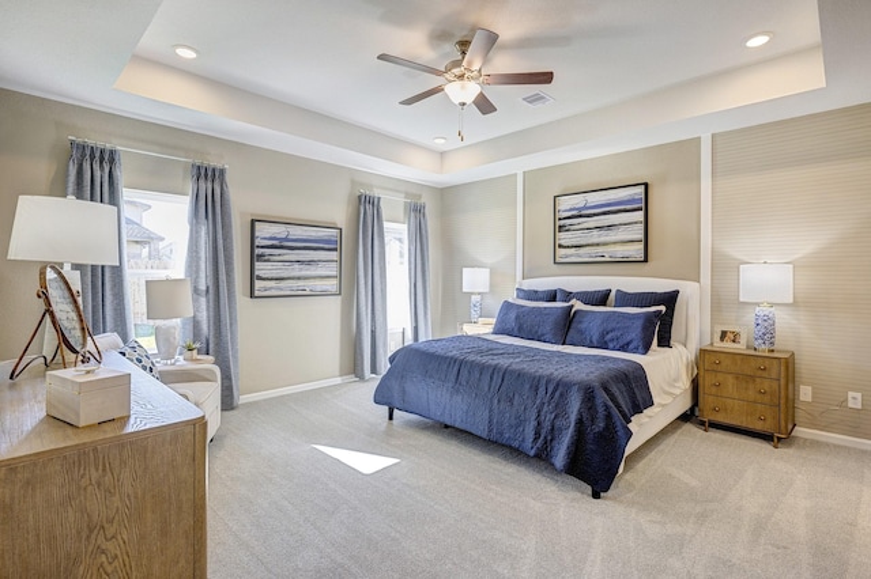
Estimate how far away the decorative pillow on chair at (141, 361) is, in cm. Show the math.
Opposite edges: (119, 349), (159, 378)
Physical span ≈ 30.7 cm
Apparent span = sqrt((159 - 119)^2 + (378 - 349)^2) = 49 px
Focal length ≈ 440 px
Depth = focal length * physical span / apparent span = 440 * 30.7 / 49 = 275.7 cm
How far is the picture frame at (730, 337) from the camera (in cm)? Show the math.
Opposite edges: (713, 335), (747, 338)
Physical span ≈ 29.0 cm
Apparent span = sqrt((747 - 713)^2 + (338 - 335)^2) = 34 px
Depth = focal length * physical span / apparent span = 440 * 29.0 / 34 = 375.3 cm
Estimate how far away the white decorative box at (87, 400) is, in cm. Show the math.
Opposite edges: (45, 396), (131, 396)
Physical span ≈ 22.8 cm
Apparent span = 131 - 45 = 86 px
Depth = focal length * physical span / apparent span = 440 * 22.8 / 86 = 116.7 cm
